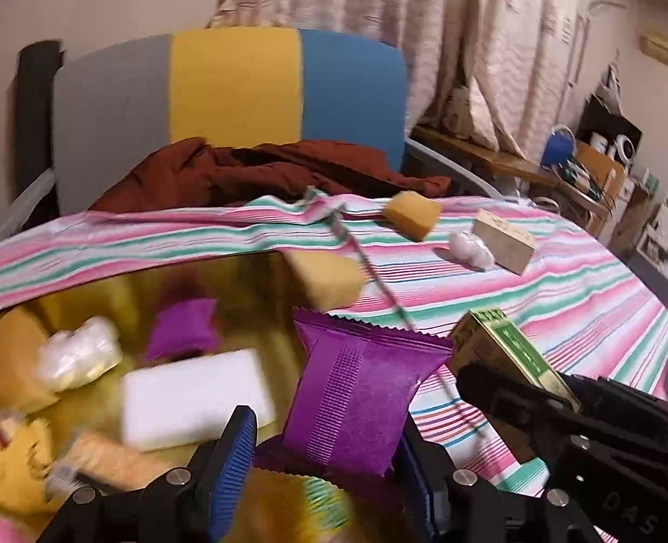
Q: Depth-wise, the surface at (227, 318) or the surface at (388, 109): which comes first? Reply in plain English.
A: The surface at (227, 318) is nearer.
Q: Depth-wise, the surface at (576, 495) or the surface at (420, 416): which comes first? Reply in plain English.
A: The surface at (576, 495) is nearer.
Q: Depth-wise, the surface at (574, 312) or the surface at (408, 464): which comes first? Reply in plain English.
A: The surface at (408, 464) is nearer.
Q: Depth reading at the surface at (216, 169)? Reply in plain English.
A: The camera is 20.5 inches from the surface at (216, 169).
Q: How far is the surface at (408, 464) from the surface at (227, 318)? Reply in plain English.
A: Around 8.4 inches, point to point.
Q: What is the direct line distance between the surface at (388, 109) and the surface at (216, 169)? Reply in plain English.
A: Best guess: 28.2 inches.
